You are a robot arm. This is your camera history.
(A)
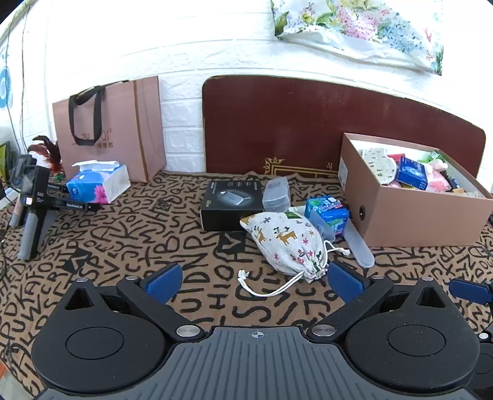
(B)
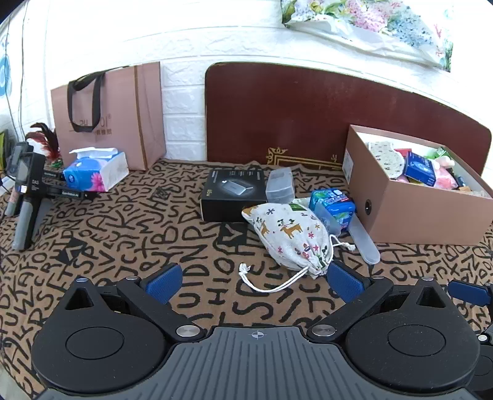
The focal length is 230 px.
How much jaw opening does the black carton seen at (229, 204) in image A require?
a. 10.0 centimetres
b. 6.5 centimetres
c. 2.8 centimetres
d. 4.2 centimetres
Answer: a.
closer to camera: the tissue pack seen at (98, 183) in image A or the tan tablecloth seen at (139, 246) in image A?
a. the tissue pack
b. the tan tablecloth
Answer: b.
